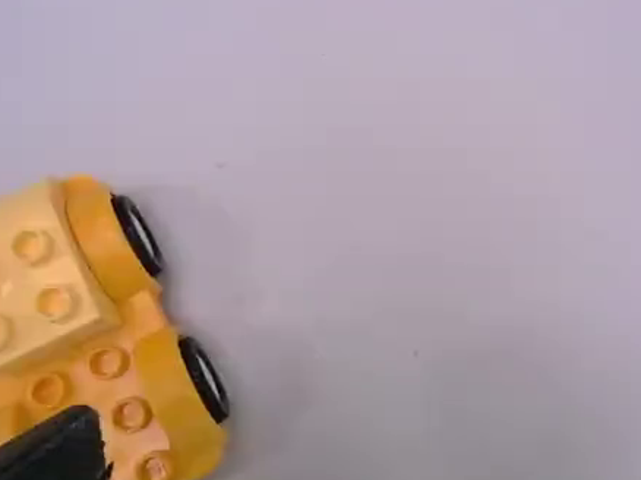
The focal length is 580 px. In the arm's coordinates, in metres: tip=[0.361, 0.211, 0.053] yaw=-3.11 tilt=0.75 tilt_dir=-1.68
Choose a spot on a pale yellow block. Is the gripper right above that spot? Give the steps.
Pale yellow block: at (24, 278)
Going straight down, the gripper lands at: (344, 417)
Gap right in the image ≈ -0.084 m
Gap up in the image ≈ 0.035 m
Image right, in the arm's axes = (cos(yaw), sin(yaw)) = (cos(-3.11), sin(-3.11)) = (-1.000, -0.032)
Image up, in the arm's axes = (-sin(yaw), cos(yaw)) = (0.032, -1.000)
Move = gap right × image right + gap up × image up = -0.084 × (-1.000, -0.032) + 0.035 × (0.032, -1.000) = (0.085, -0.032) m
Goal = tip + move = (0.361, 0.211) + (0.085, -0.032) = (0.446, 0.179) m
Distance to move = √(0.085² + (-0.032)²) = 0.091 m
Lined up (within 0.02 m)? 0.091 ≥ 0.02, so no
